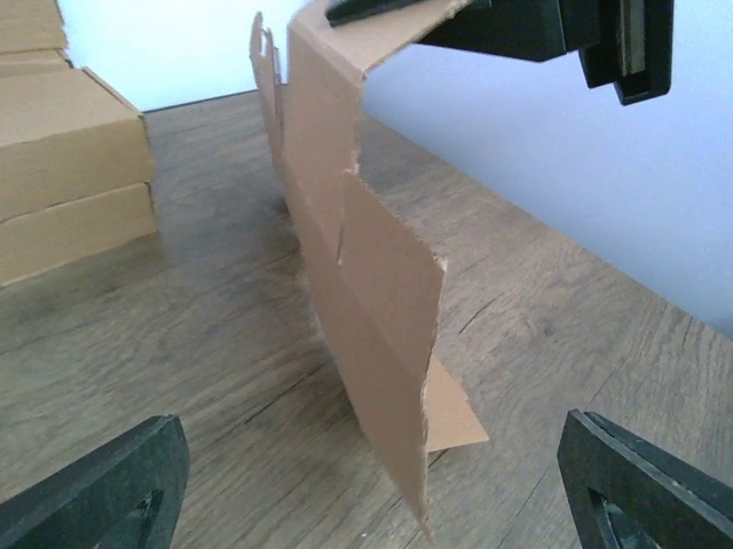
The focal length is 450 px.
Seen from the wrist camera, the box near (72, 137) sits off the gripper axis vertically, at 31 mm up.
The left-right offset of the box near (72, 137) with respect to the end effector is 208 mm to the left.
Only counting the approach direction, the box near (72, 137) is forward of the fingertip plane by 249 mm.
